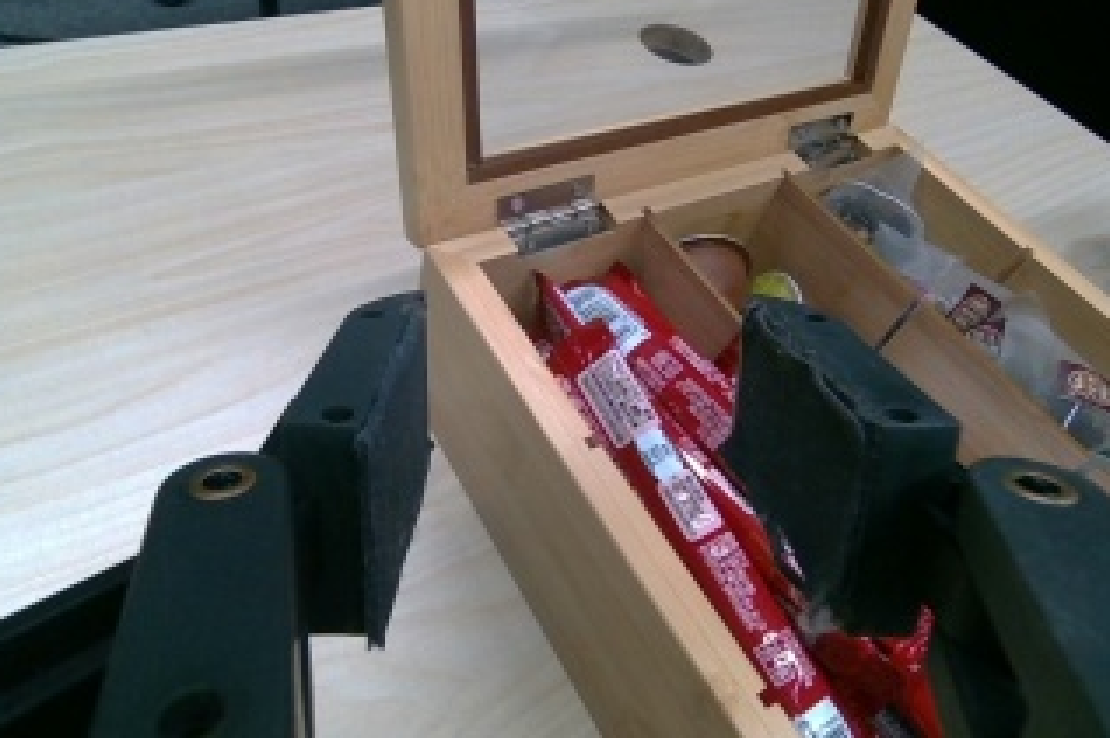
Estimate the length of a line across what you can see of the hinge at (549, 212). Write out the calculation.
Actual size ≈ 1.9 cm
Opposite edges: (543, 187), (557, 241)
Size in pixels = √((557 − 543)² + (241 − 187)²) = 56 px
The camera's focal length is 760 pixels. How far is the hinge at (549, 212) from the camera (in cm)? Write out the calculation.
Depth = focal length × actual size ÷ size in pixels = 760 × 1.9 ÷ 56 = 25.8 cm
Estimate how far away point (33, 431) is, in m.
0.249
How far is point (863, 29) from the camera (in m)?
0.308
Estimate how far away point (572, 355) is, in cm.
21.6
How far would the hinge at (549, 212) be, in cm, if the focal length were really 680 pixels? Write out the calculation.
Depth = focal length × actual size ÷ size in pixels = 680 × 1.9 ÷ 56 = 23.1 cm
